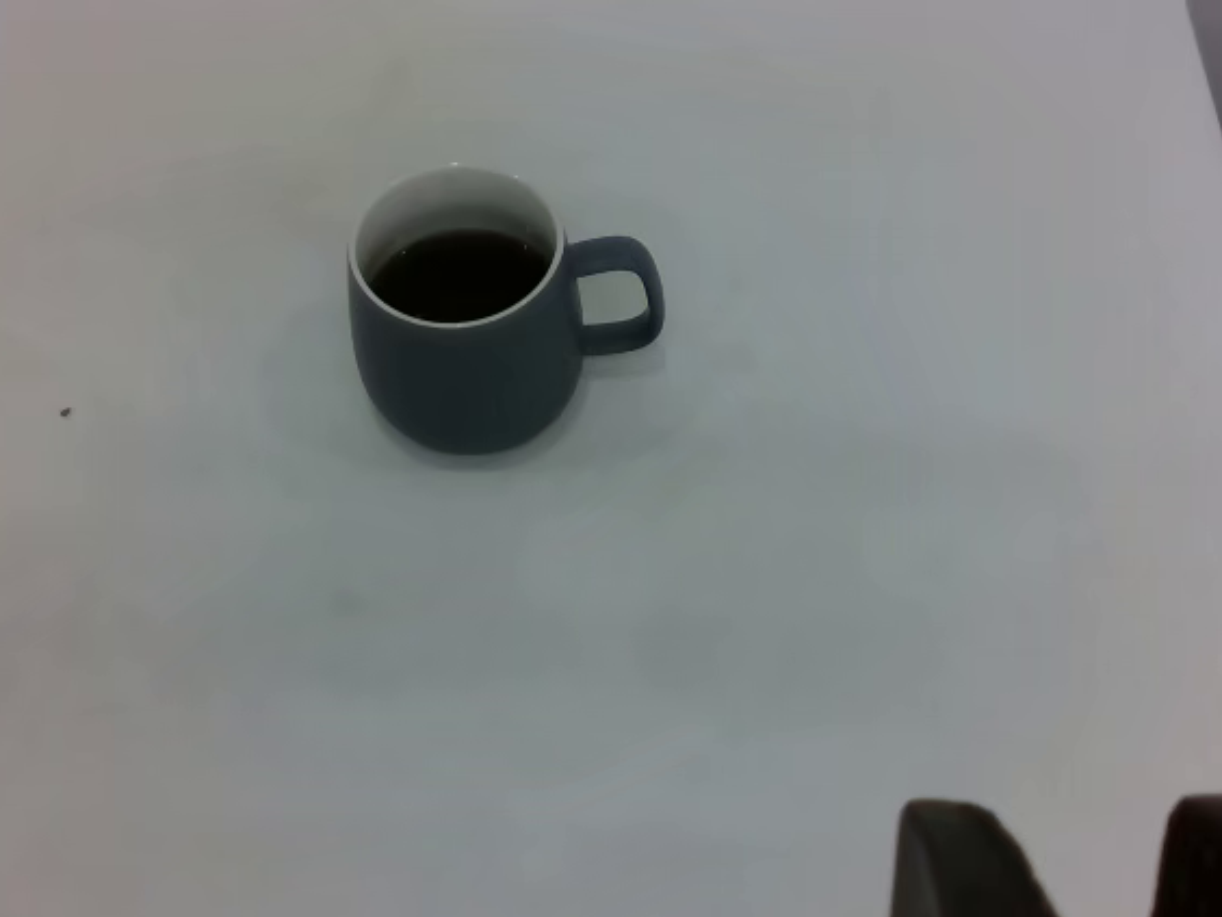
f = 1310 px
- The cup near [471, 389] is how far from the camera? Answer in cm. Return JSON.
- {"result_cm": 51.8}
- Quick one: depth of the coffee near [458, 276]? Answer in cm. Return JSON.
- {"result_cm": 54.3}
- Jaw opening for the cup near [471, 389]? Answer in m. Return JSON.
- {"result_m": 0.105}
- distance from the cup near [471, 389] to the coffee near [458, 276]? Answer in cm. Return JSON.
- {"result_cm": 5.6}
